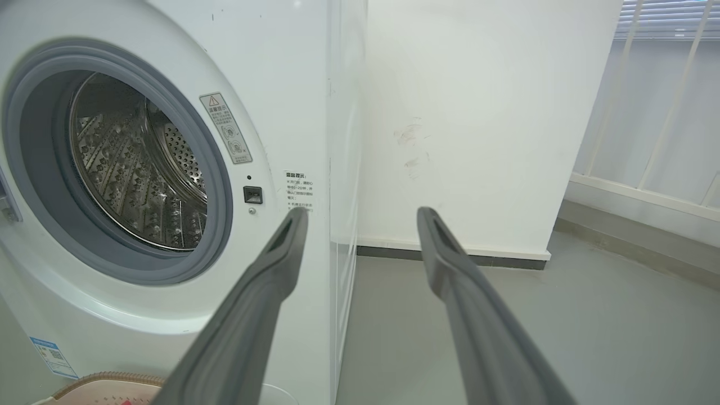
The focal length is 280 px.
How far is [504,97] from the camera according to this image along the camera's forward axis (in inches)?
32.92

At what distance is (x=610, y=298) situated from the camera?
0.891 metres

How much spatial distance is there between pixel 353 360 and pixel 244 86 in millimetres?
654

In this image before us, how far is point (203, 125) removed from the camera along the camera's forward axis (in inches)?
12.73

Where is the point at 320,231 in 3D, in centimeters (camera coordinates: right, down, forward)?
(-4.7, 3.9, 34.1)

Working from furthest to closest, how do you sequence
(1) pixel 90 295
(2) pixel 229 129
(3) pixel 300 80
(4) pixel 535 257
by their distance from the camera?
(4) pixel 535 257, (1) pixel 90 295, (2) pixel 229 129, (3) pixel 300 80

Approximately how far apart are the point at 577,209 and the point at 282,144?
64.98 inches

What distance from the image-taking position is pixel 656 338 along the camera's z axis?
740mm

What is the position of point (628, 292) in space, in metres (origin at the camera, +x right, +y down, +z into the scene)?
(0.937, 0.322, 0.921)

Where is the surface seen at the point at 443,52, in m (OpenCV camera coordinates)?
(0.248, -0.433, 0.807)

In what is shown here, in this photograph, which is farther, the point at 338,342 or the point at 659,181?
the point at 659,181

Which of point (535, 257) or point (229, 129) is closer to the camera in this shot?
point (229, 129)

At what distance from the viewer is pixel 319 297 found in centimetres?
38.3

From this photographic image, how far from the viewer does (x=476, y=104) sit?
853 millimetres

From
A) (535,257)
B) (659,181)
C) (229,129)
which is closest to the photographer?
(229,129)

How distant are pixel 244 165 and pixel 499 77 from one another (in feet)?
2.639

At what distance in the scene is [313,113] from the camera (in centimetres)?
28.6

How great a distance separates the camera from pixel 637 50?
1127mm

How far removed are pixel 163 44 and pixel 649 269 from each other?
5.319 feet

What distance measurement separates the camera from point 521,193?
3.081 ft

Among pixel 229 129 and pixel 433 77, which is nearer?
pixel 229 129

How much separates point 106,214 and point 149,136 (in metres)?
0.333

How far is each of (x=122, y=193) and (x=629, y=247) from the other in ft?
5.866
